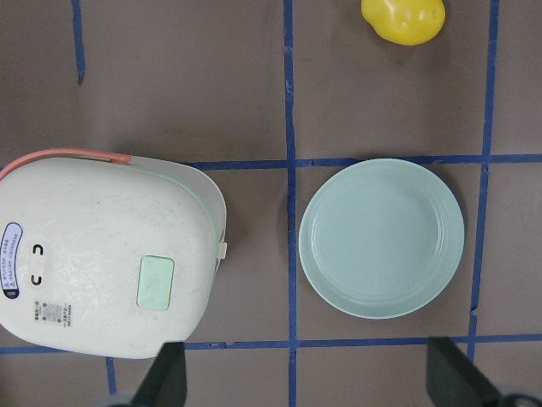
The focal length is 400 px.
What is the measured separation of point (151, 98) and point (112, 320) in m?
0.27

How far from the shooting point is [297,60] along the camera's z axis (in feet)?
1.52

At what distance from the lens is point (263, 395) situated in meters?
0.54

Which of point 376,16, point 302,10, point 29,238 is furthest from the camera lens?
point 302,10

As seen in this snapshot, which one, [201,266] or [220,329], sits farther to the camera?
[220,329]

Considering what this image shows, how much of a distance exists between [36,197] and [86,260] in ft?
0.20

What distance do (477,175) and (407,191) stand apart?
0.09 meters

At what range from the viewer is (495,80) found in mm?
463

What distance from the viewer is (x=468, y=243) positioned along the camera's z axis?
0.50 meters

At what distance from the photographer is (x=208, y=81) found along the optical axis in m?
0.47

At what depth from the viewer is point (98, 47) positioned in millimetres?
463

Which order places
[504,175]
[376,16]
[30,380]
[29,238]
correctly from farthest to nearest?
[30,380] → [504,175] → [376,16] → [29,238]

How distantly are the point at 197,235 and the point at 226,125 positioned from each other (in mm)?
197

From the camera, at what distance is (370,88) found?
0.47 m

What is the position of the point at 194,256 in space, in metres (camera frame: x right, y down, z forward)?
(-0.061, 0.043, 0.321)

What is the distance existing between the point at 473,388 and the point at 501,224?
0.45 m

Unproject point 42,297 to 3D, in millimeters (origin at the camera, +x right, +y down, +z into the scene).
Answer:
(-184, 76, 320)

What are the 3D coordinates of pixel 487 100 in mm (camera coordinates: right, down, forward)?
(259, -123, 467)

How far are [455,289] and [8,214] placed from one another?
498 mm

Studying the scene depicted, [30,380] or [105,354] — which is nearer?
[105,354]

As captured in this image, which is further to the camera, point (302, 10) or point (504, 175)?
point (504, 175)

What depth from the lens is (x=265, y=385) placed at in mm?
540

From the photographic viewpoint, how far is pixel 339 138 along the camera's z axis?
1.569ft
